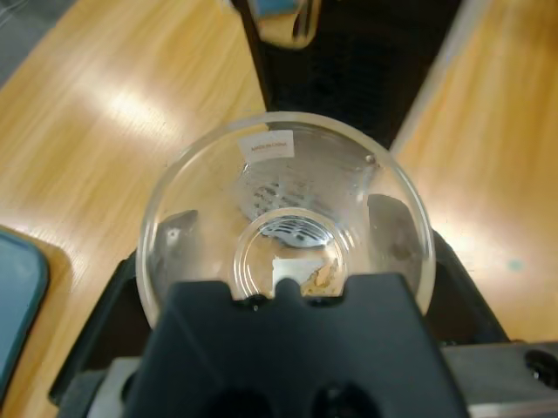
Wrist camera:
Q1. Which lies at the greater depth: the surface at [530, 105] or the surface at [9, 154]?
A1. The surface at [9, 154].

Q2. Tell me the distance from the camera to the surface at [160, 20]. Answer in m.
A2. 0.277 m.

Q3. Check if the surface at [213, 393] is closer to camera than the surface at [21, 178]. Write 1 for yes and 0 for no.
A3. 1

